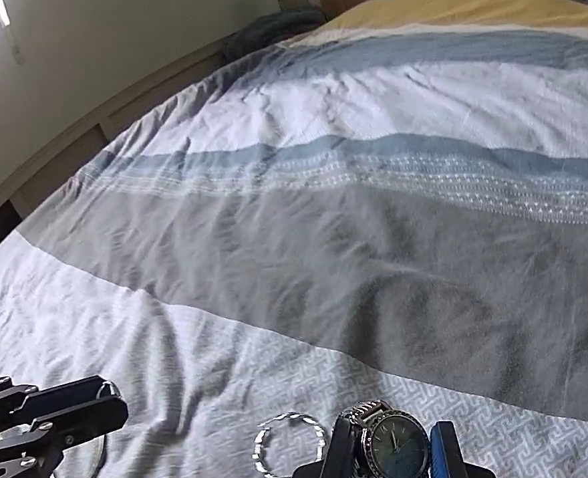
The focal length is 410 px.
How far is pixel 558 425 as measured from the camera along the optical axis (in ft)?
0.465

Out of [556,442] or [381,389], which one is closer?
[556,442]

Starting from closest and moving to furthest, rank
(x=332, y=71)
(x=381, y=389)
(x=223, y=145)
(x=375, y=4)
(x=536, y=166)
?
(x=381, y=389), (x=536, y=166), (x=223, y=145), (x=332, y=71), (x=375, y=4)

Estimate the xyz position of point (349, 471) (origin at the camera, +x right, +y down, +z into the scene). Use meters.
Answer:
(0.011, 0.055, 0.086)

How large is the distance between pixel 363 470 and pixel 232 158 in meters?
0.503

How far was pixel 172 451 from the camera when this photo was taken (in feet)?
0.703

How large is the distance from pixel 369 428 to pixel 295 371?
0.127m

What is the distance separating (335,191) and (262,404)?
206 mm

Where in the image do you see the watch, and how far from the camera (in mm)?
[395,451], 99 mm

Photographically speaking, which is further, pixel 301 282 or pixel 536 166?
pixel 536 166

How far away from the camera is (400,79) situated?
625mm

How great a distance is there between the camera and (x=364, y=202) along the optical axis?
1.098 ft

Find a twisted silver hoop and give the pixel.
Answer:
(288, 452)

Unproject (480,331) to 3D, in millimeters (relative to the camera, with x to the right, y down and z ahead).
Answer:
(99, 48, 200)

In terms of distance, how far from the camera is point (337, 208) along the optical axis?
0.340m

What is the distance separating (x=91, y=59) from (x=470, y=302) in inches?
65.75

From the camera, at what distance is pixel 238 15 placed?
186.3 cm

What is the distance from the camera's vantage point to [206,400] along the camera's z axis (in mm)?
235

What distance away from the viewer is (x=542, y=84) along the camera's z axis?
0.466 meters
